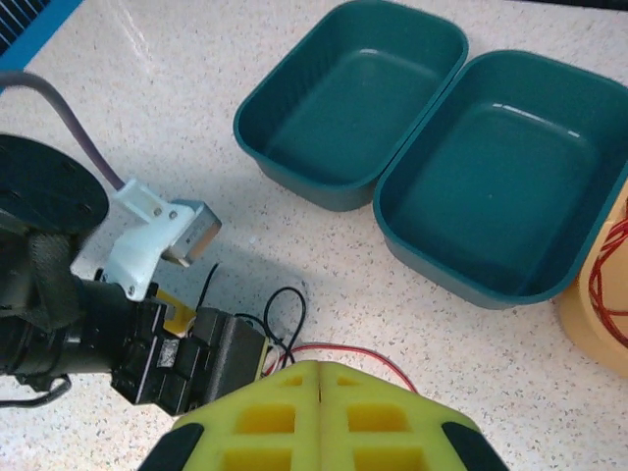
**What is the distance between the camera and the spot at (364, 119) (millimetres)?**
437 mm.

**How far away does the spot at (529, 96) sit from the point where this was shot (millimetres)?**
395 mm.

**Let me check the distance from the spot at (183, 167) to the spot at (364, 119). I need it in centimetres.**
21.7 cm.

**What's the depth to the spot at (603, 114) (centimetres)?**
35.8 cm.

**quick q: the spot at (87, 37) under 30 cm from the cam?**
Nope.

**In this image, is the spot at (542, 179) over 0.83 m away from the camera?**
Nope.

